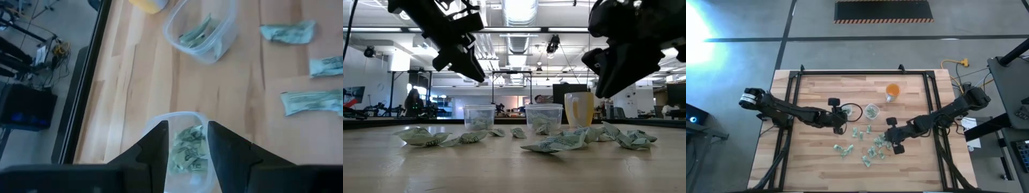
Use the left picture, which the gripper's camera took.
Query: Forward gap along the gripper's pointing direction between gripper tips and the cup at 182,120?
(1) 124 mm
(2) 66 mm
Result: 1
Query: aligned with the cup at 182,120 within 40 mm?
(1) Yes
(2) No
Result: 2
